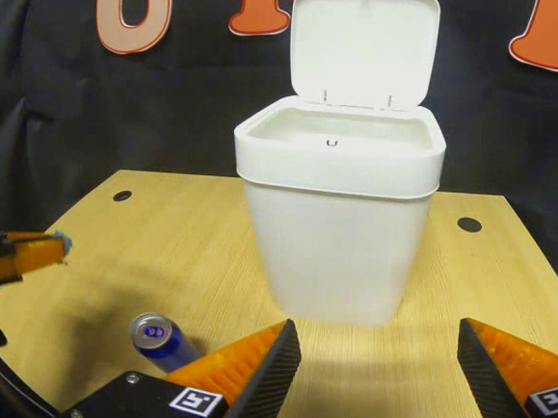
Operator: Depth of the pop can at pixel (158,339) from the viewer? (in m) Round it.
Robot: Roughly 0.27 meters.
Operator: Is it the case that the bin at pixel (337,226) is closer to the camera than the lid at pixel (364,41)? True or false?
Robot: True.
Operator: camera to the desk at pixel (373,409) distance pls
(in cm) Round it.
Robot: 26 centimeters from the camera.
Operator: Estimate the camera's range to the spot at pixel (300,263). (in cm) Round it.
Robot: Roughly 32 centimeters.
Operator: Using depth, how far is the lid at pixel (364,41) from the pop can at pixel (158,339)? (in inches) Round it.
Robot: Straight line: 17 inches.
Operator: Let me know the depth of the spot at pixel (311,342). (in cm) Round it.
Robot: Depth: 35 centimeters.
